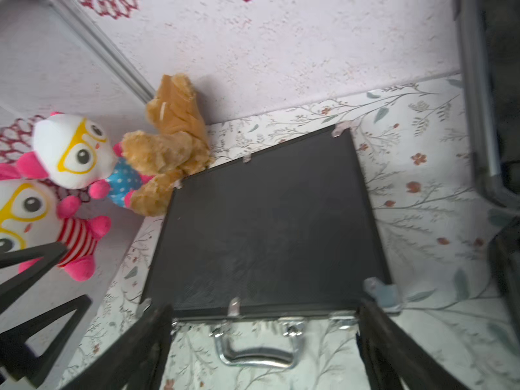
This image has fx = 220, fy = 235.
Q1. Estimate how much forward motion is left before the fingertips draw level with the latches @ (233, 305). Reply in plain English.
A1. The forward distance from the fingertips along the gripper's pointing direction to the latches @ (233, 305) is 8.8 cm.

Q2. Relative to where the hand is now, is the latches @ (233, 305) left or right? Reply in plain English.
A2. From the hand's current position, the latches @ (233, 305) are to the left.

